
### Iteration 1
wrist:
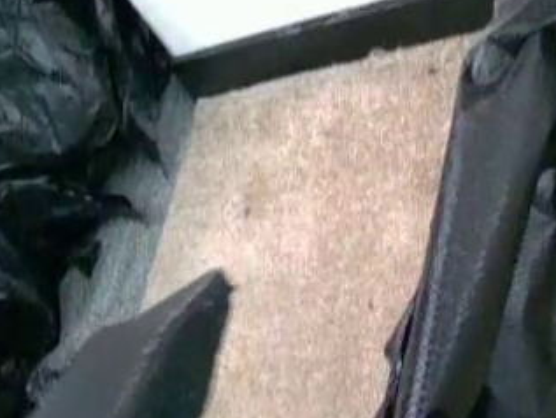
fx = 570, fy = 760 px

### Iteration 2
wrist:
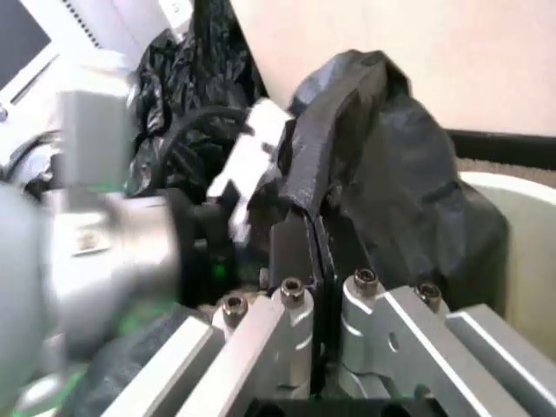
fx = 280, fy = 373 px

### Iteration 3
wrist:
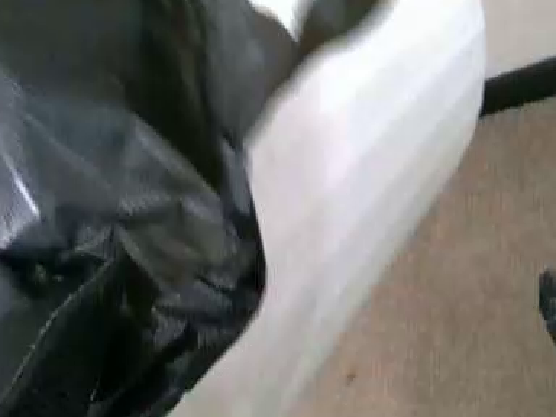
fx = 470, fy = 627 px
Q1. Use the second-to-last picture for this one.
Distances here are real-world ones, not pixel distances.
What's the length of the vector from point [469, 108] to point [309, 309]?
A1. 59.1 cm

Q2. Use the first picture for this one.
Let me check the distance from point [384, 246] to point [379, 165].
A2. 7.5 cm

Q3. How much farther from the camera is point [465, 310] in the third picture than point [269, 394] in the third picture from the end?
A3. 9.0 cm

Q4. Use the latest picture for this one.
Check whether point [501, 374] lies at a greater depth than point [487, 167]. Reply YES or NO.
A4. NO

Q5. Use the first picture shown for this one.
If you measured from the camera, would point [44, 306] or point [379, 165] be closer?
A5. Point [379, 165]

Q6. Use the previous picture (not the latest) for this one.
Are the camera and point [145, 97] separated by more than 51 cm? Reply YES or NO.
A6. YES

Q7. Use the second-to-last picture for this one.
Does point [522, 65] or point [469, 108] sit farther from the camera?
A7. Point [469, 108]

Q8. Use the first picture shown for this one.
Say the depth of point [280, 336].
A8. 57.5 cm

